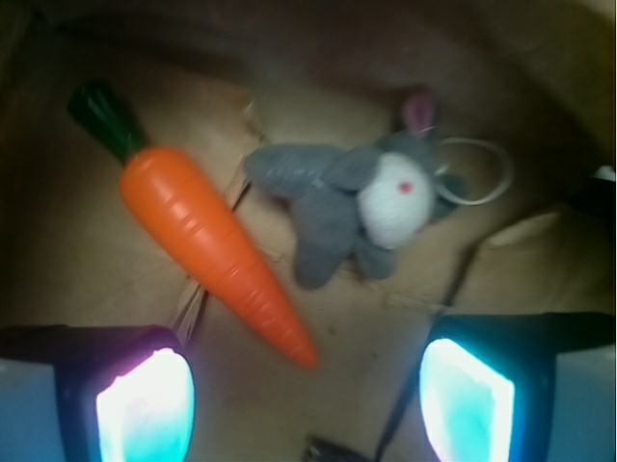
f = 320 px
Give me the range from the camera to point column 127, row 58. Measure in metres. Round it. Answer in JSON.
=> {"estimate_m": 0.12}
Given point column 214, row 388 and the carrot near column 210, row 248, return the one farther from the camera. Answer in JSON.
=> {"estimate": "point column 214, row 388"}
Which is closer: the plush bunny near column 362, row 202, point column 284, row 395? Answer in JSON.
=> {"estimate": "plush bunny near column 362, row 202"}
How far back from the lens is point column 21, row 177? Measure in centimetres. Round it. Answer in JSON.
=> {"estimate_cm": 12}
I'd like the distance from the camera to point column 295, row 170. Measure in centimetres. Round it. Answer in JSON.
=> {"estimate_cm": 10}
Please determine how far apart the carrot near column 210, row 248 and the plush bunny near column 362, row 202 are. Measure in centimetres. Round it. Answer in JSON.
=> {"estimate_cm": 5}
